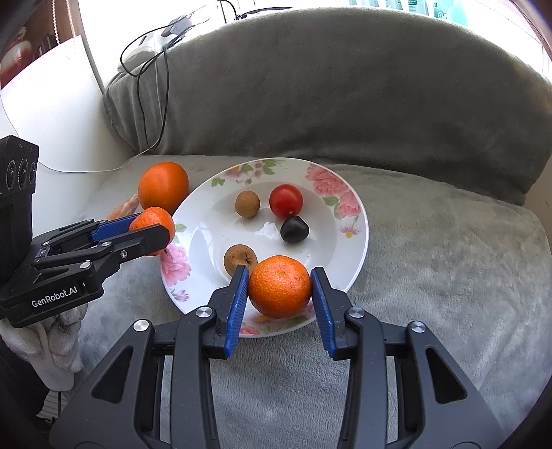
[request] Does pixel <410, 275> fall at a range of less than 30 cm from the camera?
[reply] Yes.
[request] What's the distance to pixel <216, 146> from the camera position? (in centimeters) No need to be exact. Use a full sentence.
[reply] The range from the camera to pixel <216, 146> is 33 cm.
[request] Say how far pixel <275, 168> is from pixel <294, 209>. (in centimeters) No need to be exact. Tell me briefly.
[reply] Straight-line distance, pixel <275, 168> to pixel <294, 209>: 6 cm.
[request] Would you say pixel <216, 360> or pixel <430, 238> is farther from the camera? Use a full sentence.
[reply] Of pixel <216, 360> and pixel <430, 238>, the one farther from the camera is pixel <430, 238>.
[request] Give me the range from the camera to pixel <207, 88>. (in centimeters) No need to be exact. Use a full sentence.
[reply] Measured from the camera, pixel <207, 88> is 25 cm away.
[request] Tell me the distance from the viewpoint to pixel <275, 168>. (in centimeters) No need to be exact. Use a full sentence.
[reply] In this image, the depth of pixel <275, 168> is roughly 22 cm.
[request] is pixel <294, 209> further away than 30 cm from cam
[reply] No.
